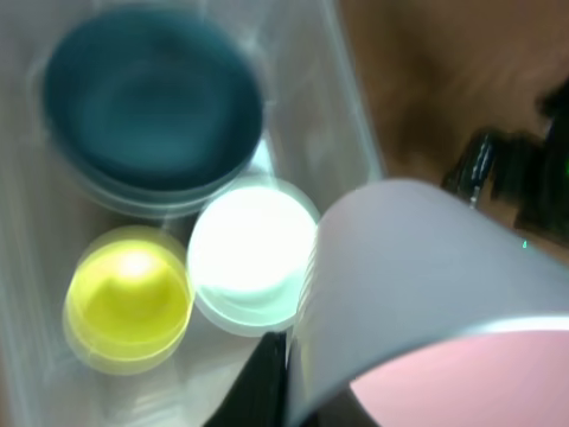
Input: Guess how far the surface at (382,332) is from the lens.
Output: About 66 mm.
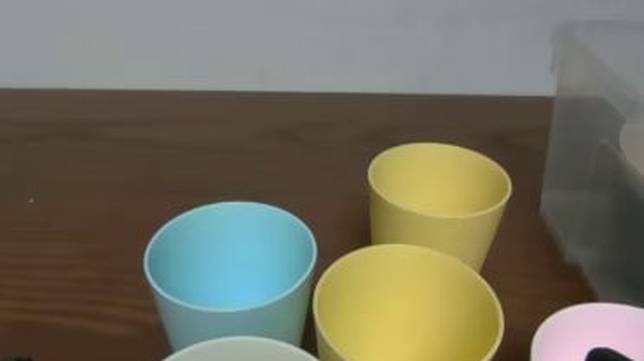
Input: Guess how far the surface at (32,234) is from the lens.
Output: About 391 mm.
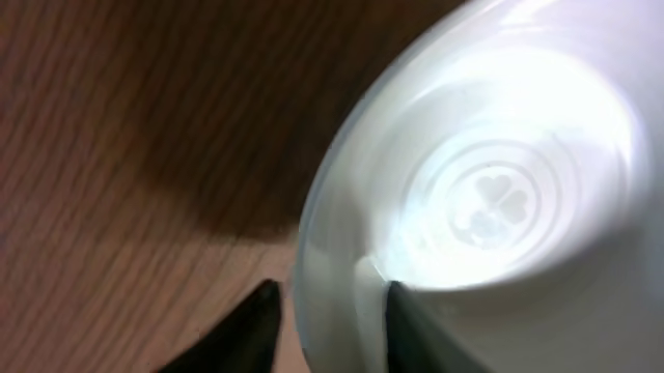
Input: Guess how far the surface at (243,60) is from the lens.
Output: About 95 mm.
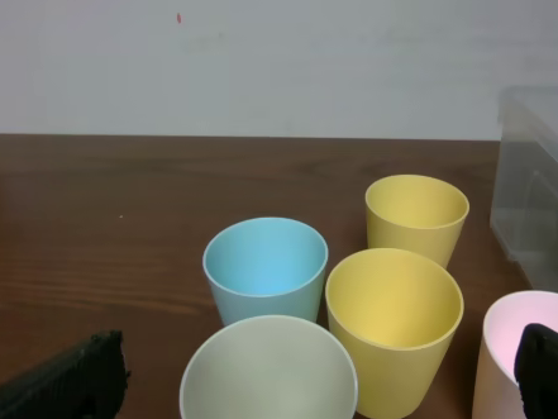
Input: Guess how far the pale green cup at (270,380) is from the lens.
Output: About 222 mm.
